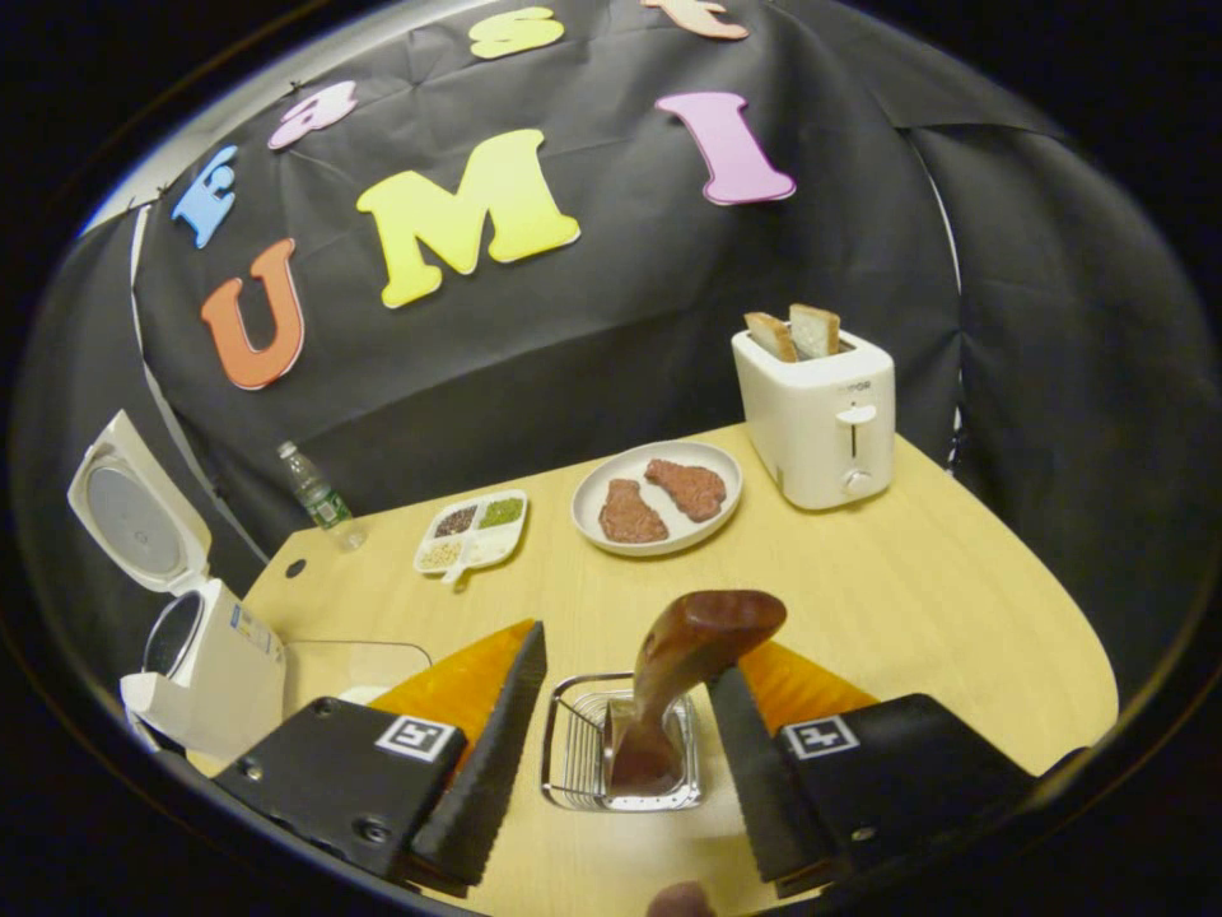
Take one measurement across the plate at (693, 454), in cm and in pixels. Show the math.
Real size ≈ 20.0 cm
Opposite edges: (574, 523), (741, 475)
Size in pixels = √((741 - 574)² + (523 - 475)²) = 174 px
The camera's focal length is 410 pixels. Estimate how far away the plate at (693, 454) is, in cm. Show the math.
Distance = focal length · real size / size in pixels = 410 · 20.0 / 174 = 47.1 cm
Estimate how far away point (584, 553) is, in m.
0.438
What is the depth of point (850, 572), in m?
0.307
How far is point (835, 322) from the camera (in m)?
0.356
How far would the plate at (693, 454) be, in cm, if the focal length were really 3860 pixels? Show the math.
Distance = focal length · real size / size in pixels = 3860 · 20.0 / 174 = 443.7 cm
